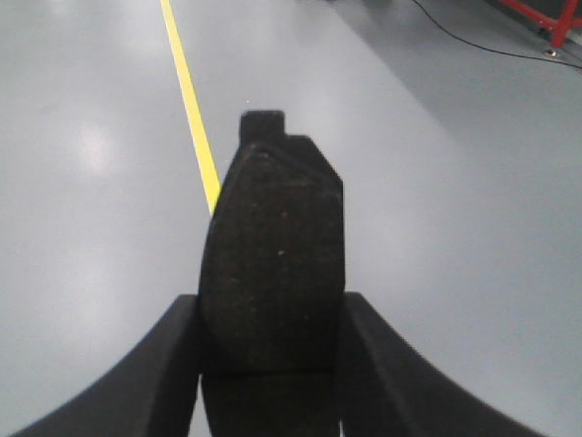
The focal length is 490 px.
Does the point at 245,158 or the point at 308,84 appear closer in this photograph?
the point at 245,158

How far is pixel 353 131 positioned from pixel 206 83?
745mm

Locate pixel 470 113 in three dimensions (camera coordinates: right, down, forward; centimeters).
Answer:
(77.0, -45.3, 212.3)

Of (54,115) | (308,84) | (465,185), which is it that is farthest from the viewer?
(308,84)

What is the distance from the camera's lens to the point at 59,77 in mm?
2232

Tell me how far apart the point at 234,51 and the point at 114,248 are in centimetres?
143.2

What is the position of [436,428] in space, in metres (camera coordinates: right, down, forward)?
(0.021, 0.031, 0.075)

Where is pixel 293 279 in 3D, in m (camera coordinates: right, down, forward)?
(0.001, 0.016, 0.127)

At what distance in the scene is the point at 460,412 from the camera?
0.260 feet

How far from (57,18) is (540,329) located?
2851mm

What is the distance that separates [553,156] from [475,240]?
636mm

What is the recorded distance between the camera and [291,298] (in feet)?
0.421

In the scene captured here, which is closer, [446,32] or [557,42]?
[557,42]

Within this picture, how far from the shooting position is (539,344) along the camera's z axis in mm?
1287

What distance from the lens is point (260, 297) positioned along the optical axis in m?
0.128

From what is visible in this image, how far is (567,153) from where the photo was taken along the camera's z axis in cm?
192.4

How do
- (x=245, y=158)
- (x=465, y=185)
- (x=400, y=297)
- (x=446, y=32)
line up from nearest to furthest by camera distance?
(x=245, y=158) < (x=400, y=297) < (x=465, y=185) < (x=446, y=32)

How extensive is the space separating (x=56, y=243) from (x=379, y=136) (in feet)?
4.089

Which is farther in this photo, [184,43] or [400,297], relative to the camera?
[184,43]

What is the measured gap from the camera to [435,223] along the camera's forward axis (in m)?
1.600

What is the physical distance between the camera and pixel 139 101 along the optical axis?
2093 mm

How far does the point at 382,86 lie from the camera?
2.272m

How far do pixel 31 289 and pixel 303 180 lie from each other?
1.421 meters
